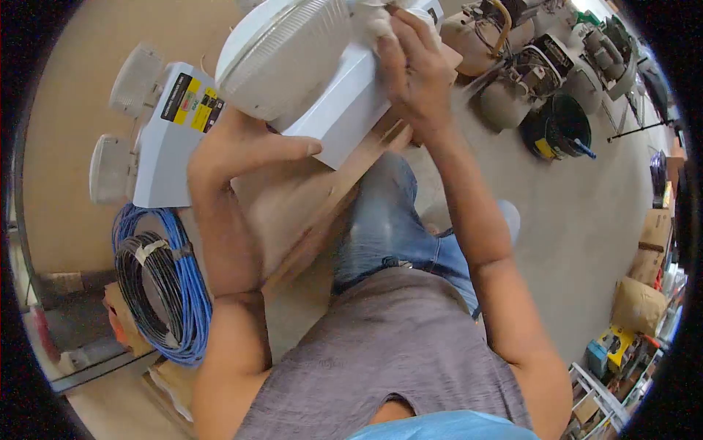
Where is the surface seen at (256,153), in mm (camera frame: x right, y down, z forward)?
(-88, -61, 191)

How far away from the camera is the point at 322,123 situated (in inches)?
8.40

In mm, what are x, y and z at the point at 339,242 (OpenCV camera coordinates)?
(-25, 53, 495)

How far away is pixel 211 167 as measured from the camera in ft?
0.607

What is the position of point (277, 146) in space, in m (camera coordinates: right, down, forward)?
(-0.069, -0.068, 0.197)

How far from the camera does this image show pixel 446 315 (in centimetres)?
29.0

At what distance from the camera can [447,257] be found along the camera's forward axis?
0.476 meters

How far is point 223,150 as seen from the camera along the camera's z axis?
0.599 feet

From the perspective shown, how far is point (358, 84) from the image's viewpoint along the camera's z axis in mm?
206

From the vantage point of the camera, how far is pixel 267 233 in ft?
1.236

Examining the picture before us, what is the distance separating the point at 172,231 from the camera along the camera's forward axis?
0.375 metres

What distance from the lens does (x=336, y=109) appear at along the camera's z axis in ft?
0.696

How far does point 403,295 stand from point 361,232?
0.193m
